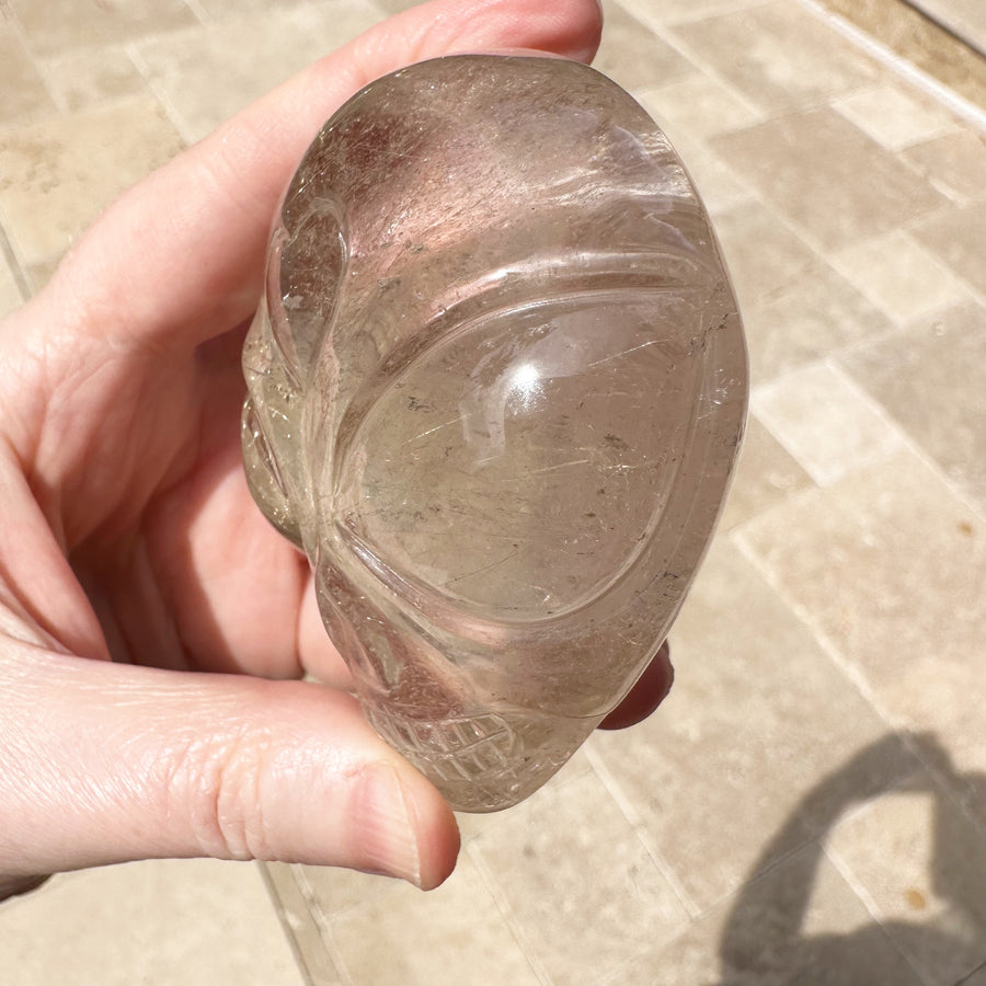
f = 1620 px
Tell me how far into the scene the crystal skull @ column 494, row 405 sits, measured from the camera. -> 187 mm.
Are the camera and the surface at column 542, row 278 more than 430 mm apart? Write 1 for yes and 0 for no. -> 0
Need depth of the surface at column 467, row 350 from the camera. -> 190 mm.
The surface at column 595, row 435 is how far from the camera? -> 187 mm.
